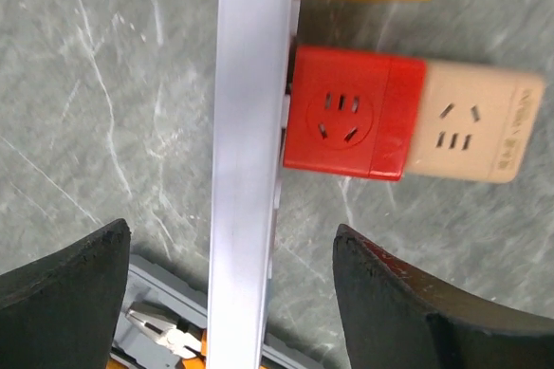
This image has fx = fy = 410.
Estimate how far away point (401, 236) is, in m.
0.283
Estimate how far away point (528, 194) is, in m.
0.269
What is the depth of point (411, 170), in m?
0.213
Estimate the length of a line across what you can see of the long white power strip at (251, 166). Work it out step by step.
Physical span ≈ 3.0 cm
Opposite edges: (213, 165), (278, 168)
Span in pixels = sqrt((278 - 213)^2 + (168 - 165)^2) = 65 px
